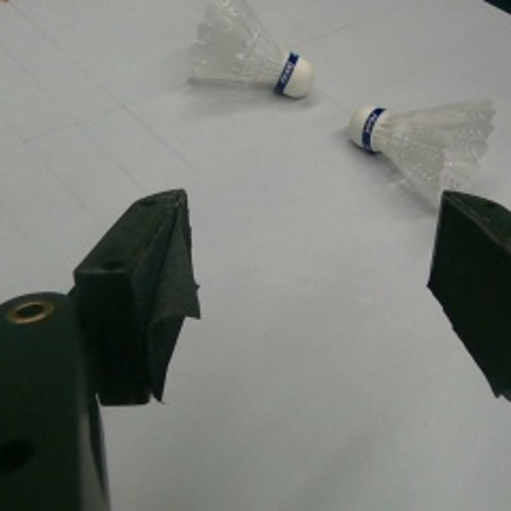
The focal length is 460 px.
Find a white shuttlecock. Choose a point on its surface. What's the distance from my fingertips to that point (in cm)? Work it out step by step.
Where the fingertips would meet: pixel (310, 235), depth ~ 10.8 cm
White shuttlecock: pixel (237, 54), depth ~ 28.5 cm
Forward = object depth - fingertip depth = 28.5 - 10.8 = 17.7 cm
Right of the fingertips ~ -3.8 cm
Down from the fingertips ~ -12.0 cm
Straight-line distance = sqrt(forward**2 + right**2 + down**2) = sqrt(17.7**2 + (-3.8)**2 + (-12.0)**2) = 21.7 cm
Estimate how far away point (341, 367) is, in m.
0.197
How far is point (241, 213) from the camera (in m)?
0.243
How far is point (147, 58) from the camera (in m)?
0.320
